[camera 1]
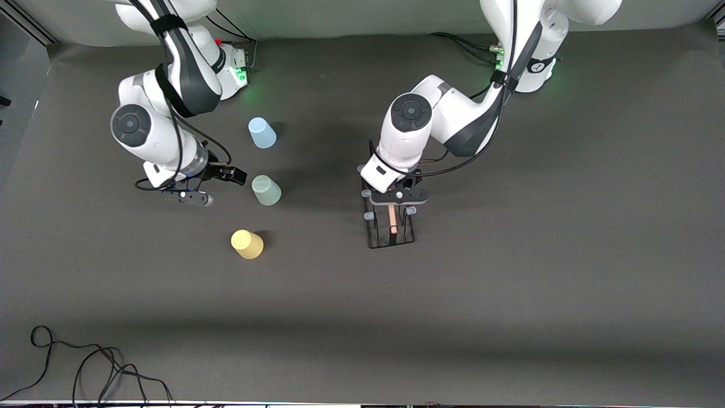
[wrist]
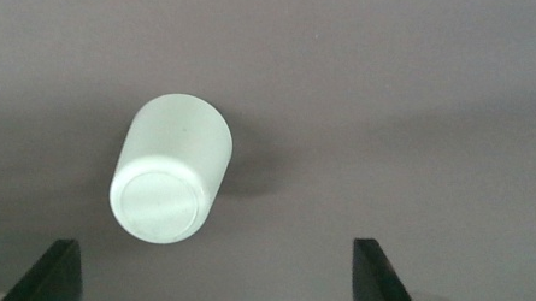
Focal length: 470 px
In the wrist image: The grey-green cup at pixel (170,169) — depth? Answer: 0.249 m
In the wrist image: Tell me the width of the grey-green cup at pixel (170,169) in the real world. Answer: 0.061 m
